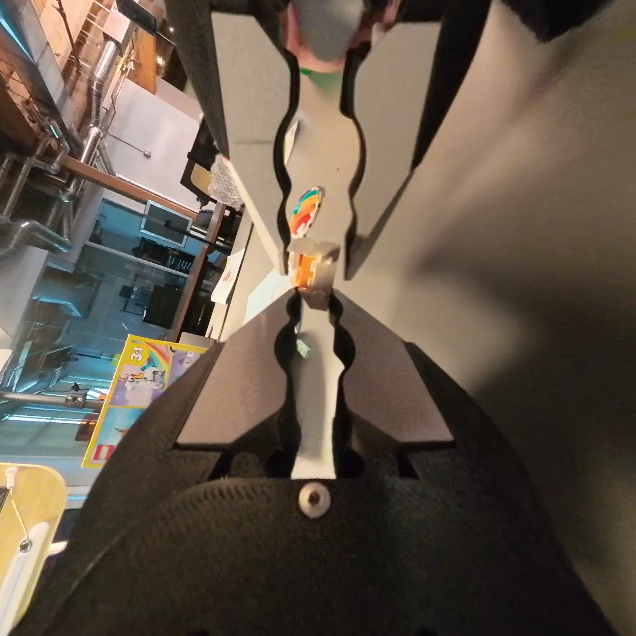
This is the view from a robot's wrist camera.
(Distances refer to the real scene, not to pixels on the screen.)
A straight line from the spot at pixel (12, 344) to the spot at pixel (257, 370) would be 551 cm long.
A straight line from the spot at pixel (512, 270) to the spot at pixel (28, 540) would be 55 cm long.
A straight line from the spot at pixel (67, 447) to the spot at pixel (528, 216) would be 605 cm long.
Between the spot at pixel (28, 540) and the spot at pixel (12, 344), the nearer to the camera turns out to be the spot at pixel (28, 540).
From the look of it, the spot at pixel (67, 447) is 416 cm from the camera.
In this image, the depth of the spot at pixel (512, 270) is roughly 11 cm.
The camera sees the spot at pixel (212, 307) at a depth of 294 cm.
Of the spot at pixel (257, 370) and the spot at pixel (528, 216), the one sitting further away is the spot at pixel (528, 216).
